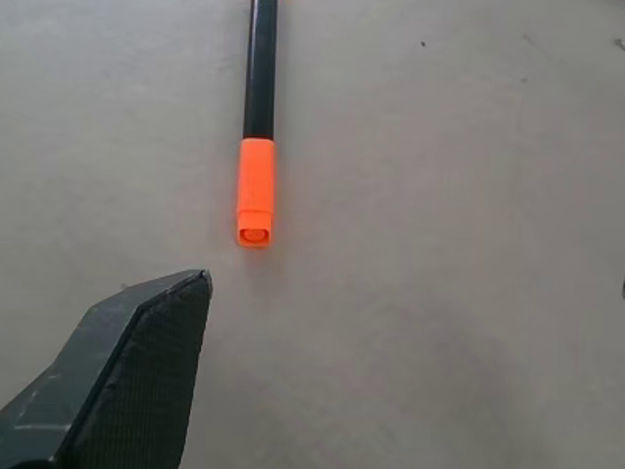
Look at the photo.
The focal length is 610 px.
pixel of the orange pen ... <259, 90>
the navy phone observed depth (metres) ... Not in frame.
